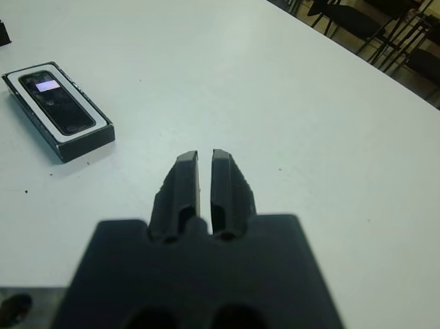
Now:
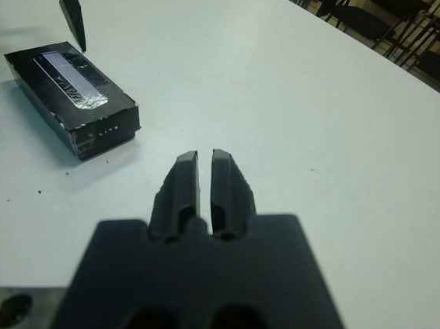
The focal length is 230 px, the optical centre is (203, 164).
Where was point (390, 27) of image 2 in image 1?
[381, 26]
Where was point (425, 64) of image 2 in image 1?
[414, 63]
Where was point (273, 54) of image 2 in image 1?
[253, 59]
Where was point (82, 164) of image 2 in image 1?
[65, 165]
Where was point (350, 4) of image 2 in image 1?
[341, 3]
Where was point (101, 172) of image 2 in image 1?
[83, 173]
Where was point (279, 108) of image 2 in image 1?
[255, 111]
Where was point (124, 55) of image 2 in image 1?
[108, 61]
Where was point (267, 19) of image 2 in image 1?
[249, 23]
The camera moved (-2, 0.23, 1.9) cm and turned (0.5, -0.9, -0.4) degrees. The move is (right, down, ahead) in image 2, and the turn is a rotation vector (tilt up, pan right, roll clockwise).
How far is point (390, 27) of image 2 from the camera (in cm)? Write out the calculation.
Match in image 1: (381, 26)
Lens distortion: small
Without the rotation = (381, 26) rotated by (-0.5, 0.9, 0.4) degrees = (387, 28)
Disparity in x = 387 - 390 = -3 px, too small to triangulate
Depth: about 178.6 cm
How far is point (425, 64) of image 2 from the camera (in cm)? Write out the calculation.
Match in image 1: (414, 63)
Lens distortion: too large to triangulate
Depth: about 161.8 cm
